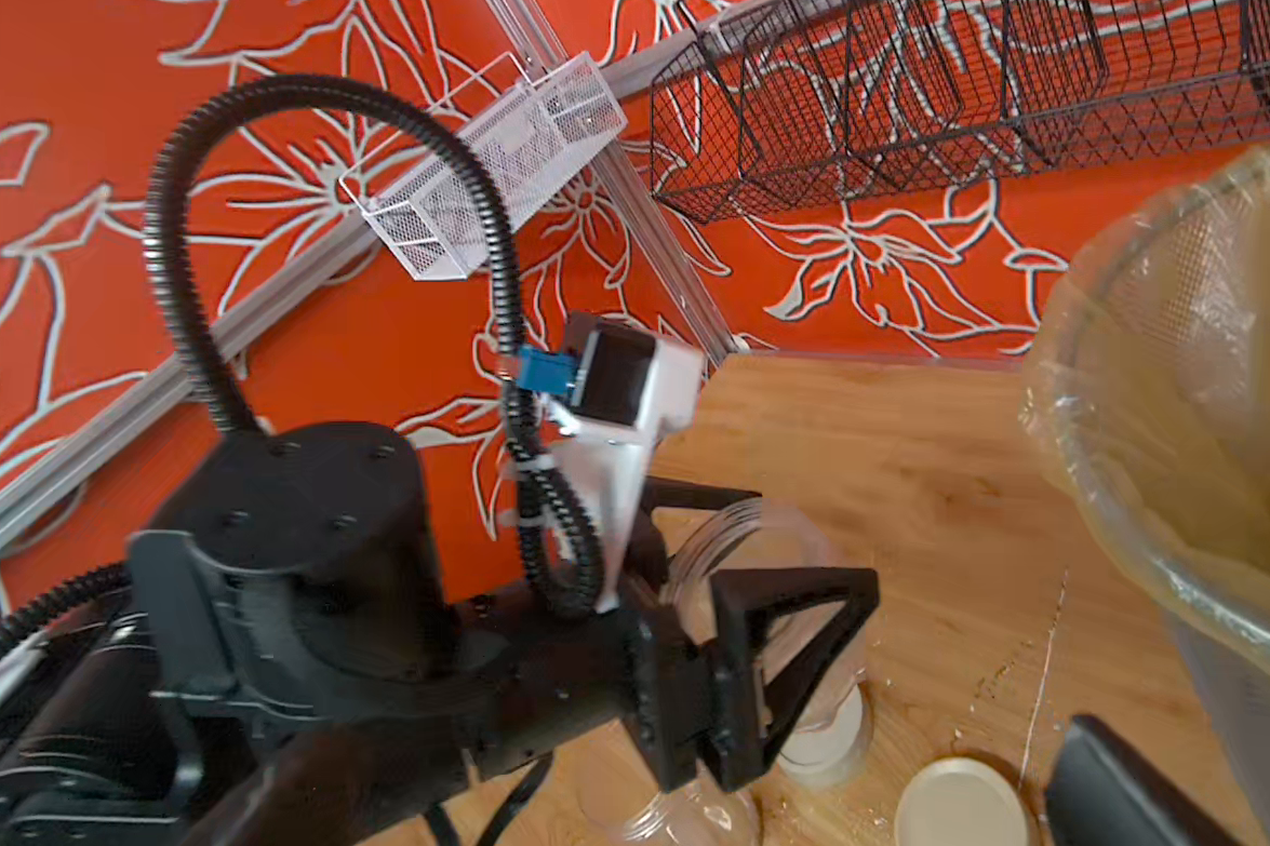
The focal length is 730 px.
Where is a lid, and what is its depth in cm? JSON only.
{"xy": [961, 826], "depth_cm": 44.1}
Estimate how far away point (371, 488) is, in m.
0.22
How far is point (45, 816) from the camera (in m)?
0.22
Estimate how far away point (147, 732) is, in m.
0.23
